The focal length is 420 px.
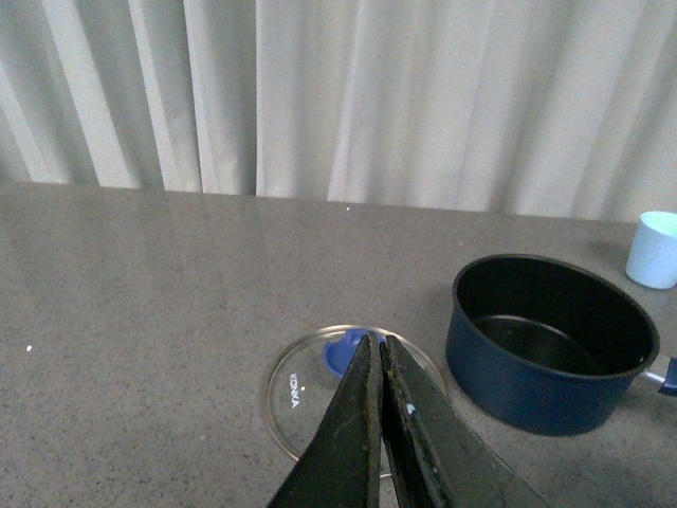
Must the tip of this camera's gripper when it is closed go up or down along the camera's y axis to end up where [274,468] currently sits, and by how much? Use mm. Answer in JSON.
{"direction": "down", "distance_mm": 139}

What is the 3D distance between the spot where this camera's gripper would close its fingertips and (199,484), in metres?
0.280

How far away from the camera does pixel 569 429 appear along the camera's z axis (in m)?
0.345

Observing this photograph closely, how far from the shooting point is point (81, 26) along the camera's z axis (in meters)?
0.614

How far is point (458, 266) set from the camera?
22.78 inches

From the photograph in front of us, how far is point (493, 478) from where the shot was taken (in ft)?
0.193

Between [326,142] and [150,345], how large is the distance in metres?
0.425

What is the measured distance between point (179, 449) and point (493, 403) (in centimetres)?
26.4

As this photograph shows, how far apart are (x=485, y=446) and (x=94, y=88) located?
2.571 feet

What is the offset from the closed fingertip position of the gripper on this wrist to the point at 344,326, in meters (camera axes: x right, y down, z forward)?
(-0.002, 0.051, 0.359)

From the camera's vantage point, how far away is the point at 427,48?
605 millimetres

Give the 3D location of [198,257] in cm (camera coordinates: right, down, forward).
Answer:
(-19.4, -0.3, 58.9)

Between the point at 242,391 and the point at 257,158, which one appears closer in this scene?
the point at 242,391

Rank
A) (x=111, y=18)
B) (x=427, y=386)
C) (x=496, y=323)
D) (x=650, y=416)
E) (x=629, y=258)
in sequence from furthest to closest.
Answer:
(x=111, y=18) → (x=629, y=258) → (x=496, y=323) → (x=650, y=416) → (x=427, y=386)

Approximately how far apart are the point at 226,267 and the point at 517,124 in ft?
1.627

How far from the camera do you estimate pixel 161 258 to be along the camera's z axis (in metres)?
0.585

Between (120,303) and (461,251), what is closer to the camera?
(120,303)

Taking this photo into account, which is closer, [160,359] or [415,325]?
[160,359]

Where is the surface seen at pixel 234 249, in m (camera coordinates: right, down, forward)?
(-0.149, -0.016, 0.608)

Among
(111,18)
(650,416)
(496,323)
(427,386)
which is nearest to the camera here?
(427,386)

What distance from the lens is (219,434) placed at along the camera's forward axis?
1.145ft

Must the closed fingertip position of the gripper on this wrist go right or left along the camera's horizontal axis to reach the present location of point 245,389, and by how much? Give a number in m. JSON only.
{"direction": "left", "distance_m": 0.094}

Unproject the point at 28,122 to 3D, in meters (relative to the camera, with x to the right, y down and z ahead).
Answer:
(-0.521, -0.232, 0.704)

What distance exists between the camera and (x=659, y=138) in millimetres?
638

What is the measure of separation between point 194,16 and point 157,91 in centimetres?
12.7

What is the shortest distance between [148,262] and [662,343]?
0.634 meters

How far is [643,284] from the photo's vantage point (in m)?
0.551
